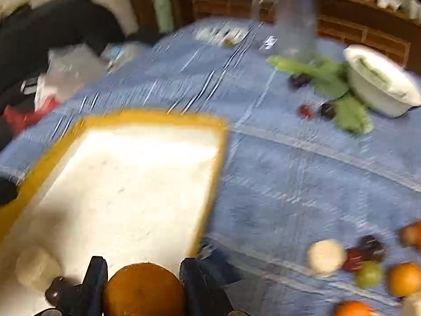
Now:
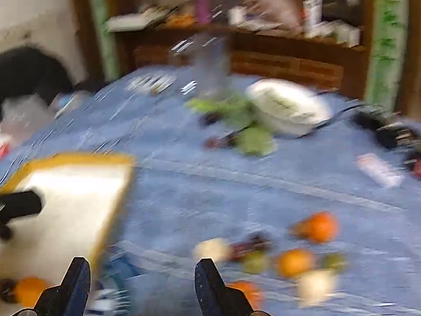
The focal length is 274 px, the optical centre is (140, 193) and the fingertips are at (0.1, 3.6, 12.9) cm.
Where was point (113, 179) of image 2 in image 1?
[199, 145]
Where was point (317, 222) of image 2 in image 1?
out of view
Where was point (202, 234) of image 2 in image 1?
[306, 230]
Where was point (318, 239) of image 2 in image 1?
out of view
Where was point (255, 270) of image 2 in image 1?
[367, 284]
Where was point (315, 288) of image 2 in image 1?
out of view
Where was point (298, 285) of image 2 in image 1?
[402, 305]
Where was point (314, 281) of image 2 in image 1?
[420, 302]
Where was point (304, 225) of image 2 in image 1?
[412, 231]
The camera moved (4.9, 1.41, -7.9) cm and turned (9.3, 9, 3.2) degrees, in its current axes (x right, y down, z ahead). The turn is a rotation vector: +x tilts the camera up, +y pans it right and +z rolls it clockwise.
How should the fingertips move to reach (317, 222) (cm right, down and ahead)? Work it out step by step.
Same point in image 1: out of view, so can't triangulate
Estimated depth ≈ 25.6 cm
Right of the camera ≈ 19.5 cm
Down from the camera ≈ 3.2 cm
From the fingertips = (right, down, depth) - fingertips = (19.5, 3.2, 25.6) - (0.1, 3.6, 12.9) = (19.4, -0.4, 12.7) cm
Would the fingertips close on that exact spot? no
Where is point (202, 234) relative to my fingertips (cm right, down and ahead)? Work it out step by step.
Same point in image 1: (306, 230)
Lens distortion: too large to triangulate
Estimated depth ≈ 30.0 cm
Right of the camera ≈ 6.9 cm
Down from the camera ≈ 4.7 cm
From the fingertips = (right, down, depth) - fingertips = (6.9, 4.7, 30.0) - (0.1, 3.6, 12.9) = (6.8, 1.1, 17.1) cm
Would the fingertips close on that exact spot? no
